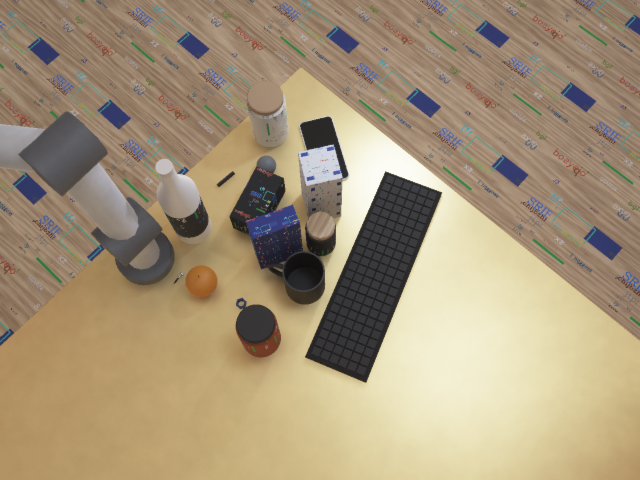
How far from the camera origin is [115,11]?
2642mm

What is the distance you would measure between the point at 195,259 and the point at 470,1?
5.156ft

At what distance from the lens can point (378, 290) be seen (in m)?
1.539

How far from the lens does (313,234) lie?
1.480m

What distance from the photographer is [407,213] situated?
1.591m

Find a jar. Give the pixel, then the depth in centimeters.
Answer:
(320, 233), 148.0 centimeters

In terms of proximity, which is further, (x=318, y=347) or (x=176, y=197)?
(x=318, y=347)

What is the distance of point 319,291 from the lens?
1501 mm

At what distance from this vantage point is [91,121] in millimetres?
2500

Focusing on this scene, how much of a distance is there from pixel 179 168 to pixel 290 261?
105.4 centimetres

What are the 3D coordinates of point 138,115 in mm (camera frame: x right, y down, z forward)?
(-597, -410, 2505)

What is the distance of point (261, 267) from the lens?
1559mm

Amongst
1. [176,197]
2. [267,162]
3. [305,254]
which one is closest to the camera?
[176,197]

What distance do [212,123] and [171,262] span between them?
3.371ft

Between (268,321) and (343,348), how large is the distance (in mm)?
186

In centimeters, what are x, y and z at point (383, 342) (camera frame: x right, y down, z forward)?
(12.7, 20.4, 151.8)

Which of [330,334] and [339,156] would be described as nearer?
[330,334]

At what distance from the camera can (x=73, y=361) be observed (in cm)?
151.3

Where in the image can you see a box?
[257,198]
